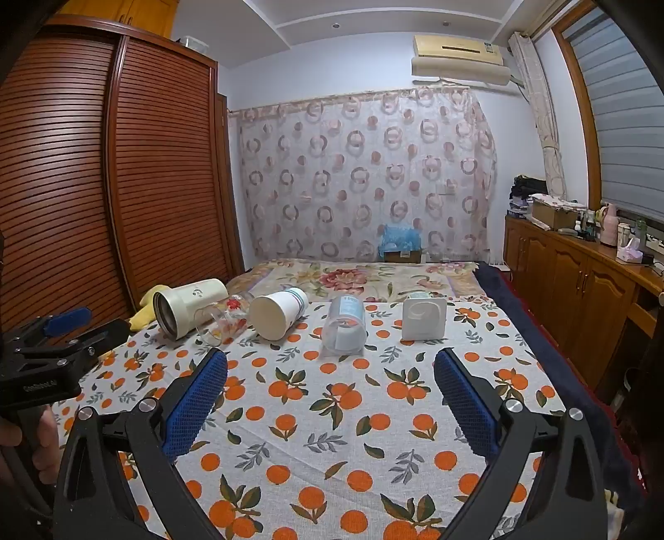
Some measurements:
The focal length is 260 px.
Depth to the translucent plastic cup at pixel (345,328), please. Report lengths in m. 0.32 m
how far between the translucent plastic cup at pixel (345,328) and the cream steel-lined tumbler at pixel (187,305)
Report lengths in m. 0.27 m
please estimate depth for the white paper-style cup at pixel (278,314)
Report lengths in m. 0.36 m
